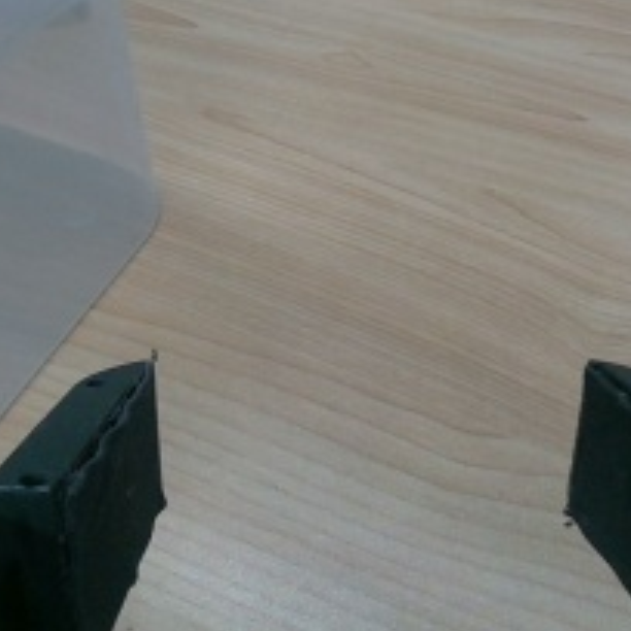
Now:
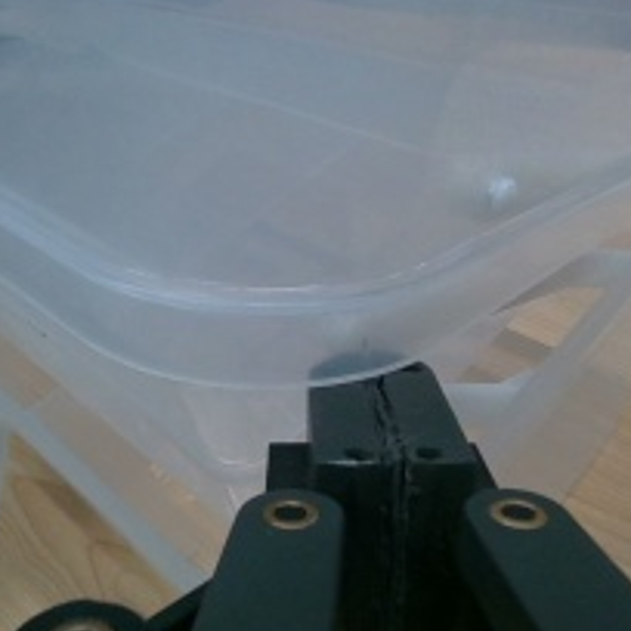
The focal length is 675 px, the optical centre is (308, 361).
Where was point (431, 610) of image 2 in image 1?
on the gripper
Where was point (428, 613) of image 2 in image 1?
on the gripper
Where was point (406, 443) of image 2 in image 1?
on the gripper
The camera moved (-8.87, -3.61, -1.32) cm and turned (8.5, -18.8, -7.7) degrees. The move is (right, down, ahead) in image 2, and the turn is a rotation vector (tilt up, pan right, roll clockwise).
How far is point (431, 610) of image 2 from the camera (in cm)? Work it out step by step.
Match in image 1: it moves with the camera, so can't triangulate
Depth: about 8.4 cm
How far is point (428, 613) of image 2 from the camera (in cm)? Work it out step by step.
Match in image 1: it moves with the camera, so can't triangulate
Depth: about 8.4 cm
